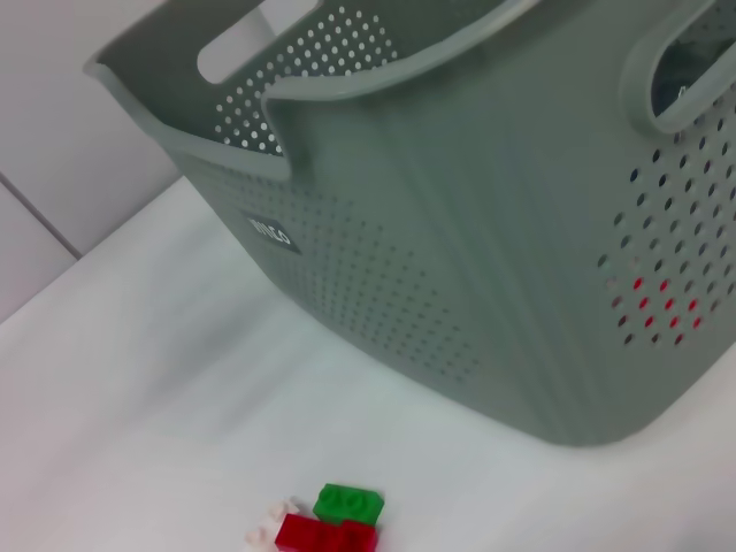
### What's the distance between the surface at (378, 500) and the surface at (139, 378)? Answer in inches. Format: JSON
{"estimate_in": 10.2}

### Between the surface at (610, 503) and the surface at (369, 488), which is at greater depth? Format: JSON
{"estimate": "surface at (369, 488)"}

### Camera-to-surface at (674, 266) range? Answer in inches. Format: JSON
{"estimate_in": 10.1}

### Would you say the surface at (152, 219) or the surface at (239, 145) is farther from the camera? Format: JSON
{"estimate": "surface at (152, 219)"}

### Next, the distance between the surface at (239, 145) and the surface at (610, 503). Answer in inches. Format: JSON
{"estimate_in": 13.8}

### camera to the surface at (139, 378) distance pls
Answer in inches. Format: JSON
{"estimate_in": 20.4}

### What is the Euclidean distance between the surface at (674, 266) and the surface at (152, 219)? Answer in inches. Format: JSON
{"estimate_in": 23.3}

### Estimate how far from the lens the surface at (378, 500) is. Answer in inches. Format: JSON
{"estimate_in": 13.1}

